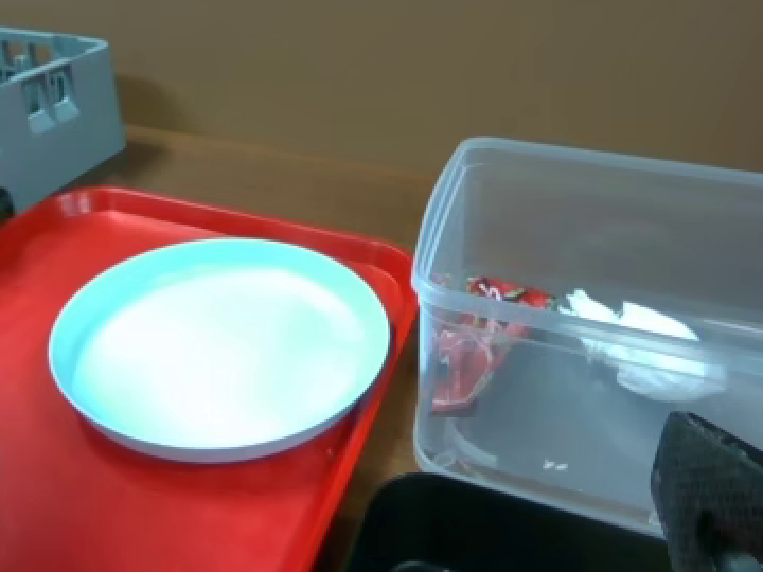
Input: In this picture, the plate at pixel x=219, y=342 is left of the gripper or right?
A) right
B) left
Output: B) left
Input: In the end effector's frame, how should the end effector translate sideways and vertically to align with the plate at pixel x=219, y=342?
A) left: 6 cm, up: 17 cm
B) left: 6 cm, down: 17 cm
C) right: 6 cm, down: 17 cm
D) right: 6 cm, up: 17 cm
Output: B) left: 6 cm, down: 17 cm
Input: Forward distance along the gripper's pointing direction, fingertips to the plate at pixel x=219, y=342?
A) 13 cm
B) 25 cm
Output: B) 25 cm
